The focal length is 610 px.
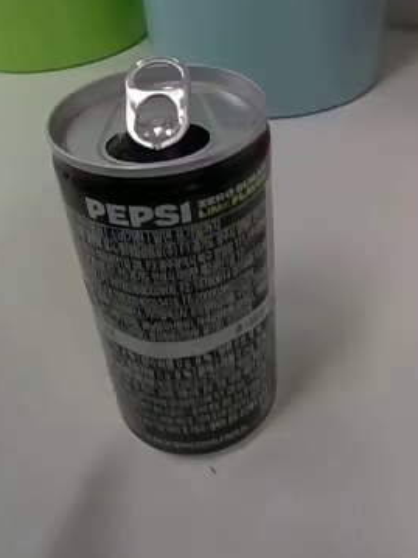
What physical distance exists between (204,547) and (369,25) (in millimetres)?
280

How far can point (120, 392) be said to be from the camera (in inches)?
7.25

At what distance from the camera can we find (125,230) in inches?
5.20

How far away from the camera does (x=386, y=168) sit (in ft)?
0.971

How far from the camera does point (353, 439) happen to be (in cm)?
19.1

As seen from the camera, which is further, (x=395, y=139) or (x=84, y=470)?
(x=395, y=139)

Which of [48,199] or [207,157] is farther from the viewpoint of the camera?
[48,199]

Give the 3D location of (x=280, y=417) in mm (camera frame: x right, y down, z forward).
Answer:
(22, 42, 198)

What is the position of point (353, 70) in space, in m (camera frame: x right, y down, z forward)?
(0.083, -0.120, 0.339)

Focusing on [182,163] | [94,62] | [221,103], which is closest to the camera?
[182,163]

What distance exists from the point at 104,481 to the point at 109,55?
13.22 inches

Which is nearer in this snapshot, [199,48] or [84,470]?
[84,470]

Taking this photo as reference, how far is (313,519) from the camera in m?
0.174

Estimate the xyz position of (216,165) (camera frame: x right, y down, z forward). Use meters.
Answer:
(0.002, -0.024, 0.126)

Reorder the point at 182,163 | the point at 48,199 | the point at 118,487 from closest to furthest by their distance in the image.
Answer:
1. the point at 182,163
2. the point at 118,487
3. the point at 48,199

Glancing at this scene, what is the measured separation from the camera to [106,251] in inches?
5.48

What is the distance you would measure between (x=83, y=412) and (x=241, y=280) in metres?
0.086

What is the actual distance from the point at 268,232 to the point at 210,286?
22 millimetres

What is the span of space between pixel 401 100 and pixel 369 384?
0.685ft

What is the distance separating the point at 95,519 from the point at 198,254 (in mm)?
88

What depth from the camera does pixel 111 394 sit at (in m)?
0.210

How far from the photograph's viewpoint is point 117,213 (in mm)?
129

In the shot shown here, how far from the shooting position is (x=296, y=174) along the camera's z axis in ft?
0.982
